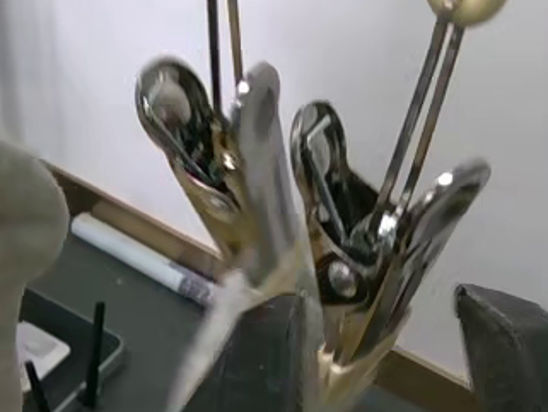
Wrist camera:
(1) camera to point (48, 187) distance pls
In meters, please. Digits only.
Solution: 0.239
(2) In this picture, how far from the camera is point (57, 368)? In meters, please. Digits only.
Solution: 1.026
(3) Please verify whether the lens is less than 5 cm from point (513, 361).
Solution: No.
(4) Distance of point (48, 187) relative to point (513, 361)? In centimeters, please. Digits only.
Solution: 19.6
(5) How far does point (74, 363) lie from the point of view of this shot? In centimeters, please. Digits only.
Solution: 103.8
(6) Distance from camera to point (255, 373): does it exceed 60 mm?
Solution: Yes.
